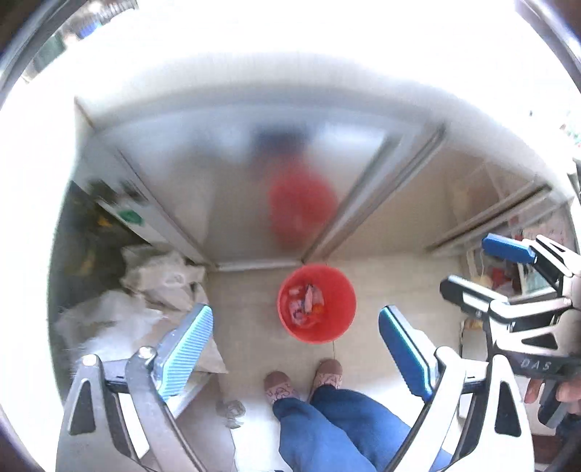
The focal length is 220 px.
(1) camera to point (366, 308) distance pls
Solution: 78.9 cm
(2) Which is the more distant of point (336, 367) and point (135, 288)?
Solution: point (336, 367)
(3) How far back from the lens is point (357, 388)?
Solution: 68.0 cm
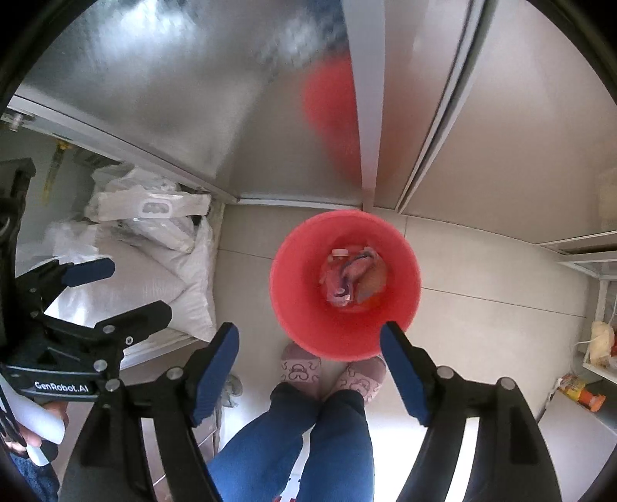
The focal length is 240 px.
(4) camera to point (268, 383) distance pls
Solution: 55.3 cm
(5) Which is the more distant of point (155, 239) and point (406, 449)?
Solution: point (406, 449)
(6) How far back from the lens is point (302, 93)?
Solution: 13.4 cm
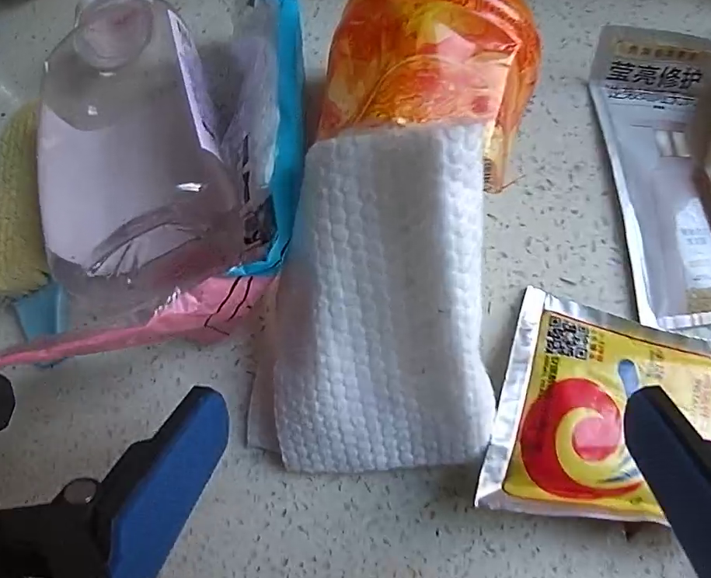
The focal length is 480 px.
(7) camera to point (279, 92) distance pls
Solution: 12.6 cm
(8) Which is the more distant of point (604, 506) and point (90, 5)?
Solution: point (90, 5)
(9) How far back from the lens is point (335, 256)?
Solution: 10.9 cm
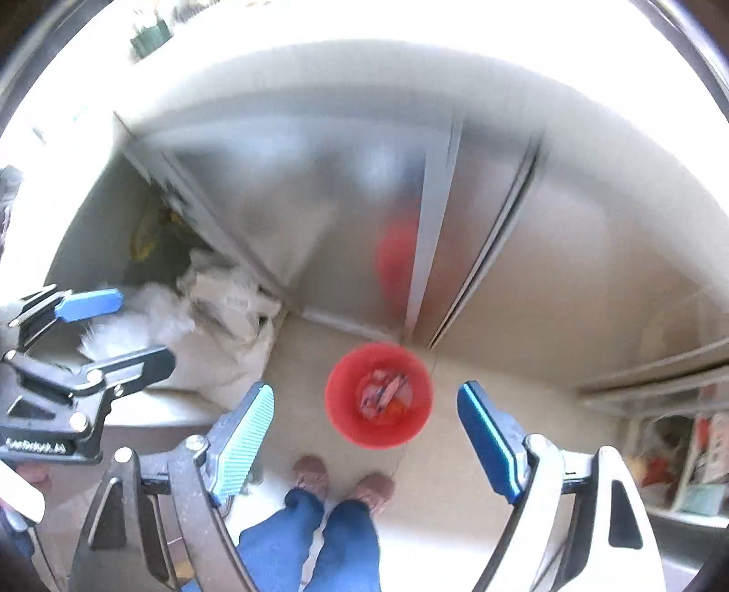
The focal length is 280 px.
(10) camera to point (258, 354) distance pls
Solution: 66.2 cm
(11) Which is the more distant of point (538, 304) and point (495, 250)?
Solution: point (538, 304)
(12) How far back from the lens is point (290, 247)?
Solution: 32.6 cm
